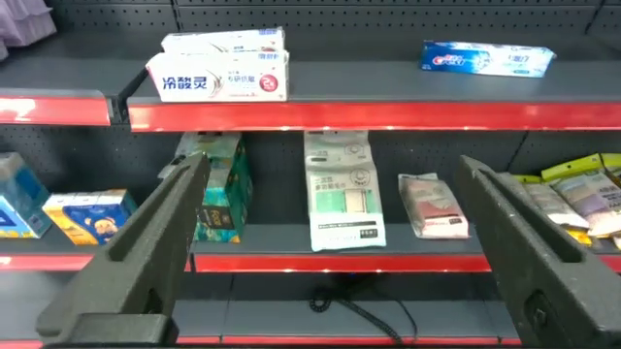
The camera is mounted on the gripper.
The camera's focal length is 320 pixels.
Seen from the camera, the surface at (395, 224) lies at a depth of 83.9 cm.
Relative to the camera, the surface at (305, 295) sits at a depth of 110.0 cm.
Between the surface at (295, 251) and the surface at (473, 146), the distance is 59.7 cm.
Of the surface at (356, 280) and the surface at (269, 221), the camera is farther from the surface at (356, 280).
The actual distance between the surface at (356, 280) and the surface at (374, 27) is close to 81.5 cm.
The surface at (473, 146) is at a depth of 92.7 cm.
